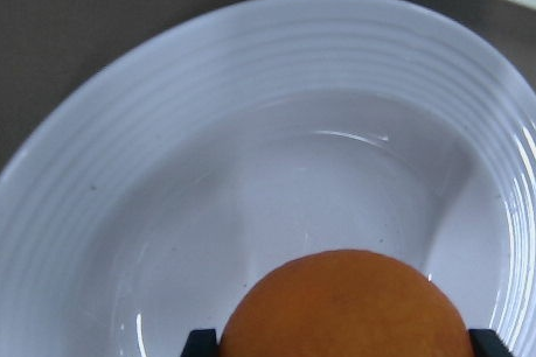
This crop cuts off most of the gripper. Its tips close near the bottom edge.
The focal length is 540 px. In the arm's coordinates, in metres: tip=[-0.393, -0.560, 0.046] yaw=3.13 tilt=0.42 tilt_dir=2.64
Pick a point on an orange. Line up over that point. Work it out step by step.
Orange: pixel (343, 345)
Where the gripper would land: (283, 280)
Offset right in the picture ≈ -0.009 m (measured parallel to the ground, though from here the point appears right of the landing spot)
Offset up in the picture ≈ 0.019 m (measured parallel to the ground, though from here the point appears below the landing spot)
Picture right, in the arm's axes = (cos(yaw), sin(yaw)) = (cos(3.13), sin(3.13)) = (-1.000, 0.012)
Picture up, in the arm's axes = (-sin(yaw), cos(yaw)) = (-0.012, -1.000)
Move = offset right · picture right + offset up · picture up = -0.009 · (-1.000, 0.012) + 0.019 · (-0.012, -1.000) = (0.009, -0.019) m
New position = tip + move = (-0.393, -0.560) + (0.009, -0.019) = (-0.384, -0.579) m
Distance to move = √(0.009² + (-0.019)²) = 0.021 m
Lined up before moving (within 0.02 m)? 0.021 ≥ 0.02, so no
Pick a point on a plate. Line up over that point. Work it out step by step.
Plate: pixel (286, 126)
Where the gripper would land: (283, 280)
Offset right in the picture ≈ -0.001 m
Offset up in the picture ≈ 0.060 m
Picture right, in the arm's axes = (cos(yaw), sin(yaw)) = (cos(3.13), sin(3.13)) = (-1.000, 0.012)
Picture up, in the arm's axes = (-sin(yaw), cos(yaw)) = (-0.012, -1.000)
Move = offset right · picture right + offset up · picture up = -0.001 · (-1.000, 0.012) + 0.060 · (-0.012, -1.000) = (0.000, -0.060) m
New position = tip + move = (-0.393, -0.560) + (0.000, -0.060) = (-0.393, -0.620) m
Distance to move = √(0.000² + (-0.060)²) = 0.060 m
Lined up before moving (within 0.02 m)? 0.060 ≥ 0.02, so no
